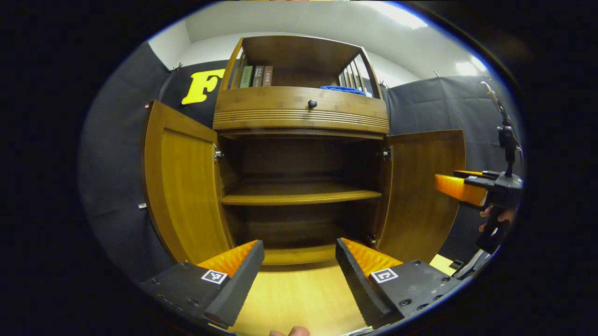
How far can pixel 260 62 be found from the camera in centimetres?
62.9

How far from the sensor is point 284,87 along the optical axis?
1.262 feet

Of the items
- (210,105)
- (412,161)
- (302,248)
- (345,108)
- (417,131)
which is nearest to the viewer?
(412,161)

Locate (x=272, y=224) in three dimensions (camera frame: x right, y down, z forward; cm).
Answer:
(-14.8, 34.3, 78.3)

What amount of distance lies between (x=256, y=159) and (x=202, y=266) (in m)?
0.695

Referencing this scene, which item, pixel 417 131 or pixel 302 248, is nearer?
pixel 302 248

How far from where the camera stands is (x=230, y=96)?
36.0 centimetres

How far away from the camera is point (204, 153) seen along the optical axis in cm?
29.3

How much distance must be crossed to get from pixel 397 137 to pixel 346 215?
55.5 centimetres

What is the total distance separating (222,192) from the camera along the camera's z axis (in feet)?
1.380

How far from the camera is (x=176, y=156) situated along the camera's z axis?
17.6cm

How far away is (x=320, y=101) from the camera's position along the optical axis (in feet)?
1.310

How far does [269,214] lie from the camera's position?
78.1cm

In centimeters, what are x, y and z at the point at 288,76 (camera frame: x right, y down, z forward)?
(-6.2, -66.4, 75.3)

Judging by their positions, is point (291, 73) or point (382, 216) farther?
point (291, 73)

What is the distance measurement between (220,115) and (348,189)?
523 mm

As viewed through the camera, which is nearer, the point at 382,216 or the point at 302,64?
the point at 382,216

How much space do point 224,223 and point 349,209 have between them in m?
0.600

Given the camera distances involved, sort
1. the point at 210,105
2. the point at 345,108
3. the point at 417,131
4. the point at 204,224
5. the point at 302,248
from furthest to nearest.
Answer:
the point at 417,131 → the point at 210,105 → the point at 302,248 → the point at 345,108 → the point at 204,224

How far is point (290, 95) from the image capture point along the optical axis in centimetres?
38.8

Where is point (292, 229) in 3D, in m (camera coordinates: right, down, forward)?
(-0.034, 0.359, 0.746)

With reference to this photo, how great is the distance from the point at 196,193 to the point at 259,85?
2.001 feet

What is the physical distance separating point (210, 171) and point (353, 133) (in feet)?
1.399
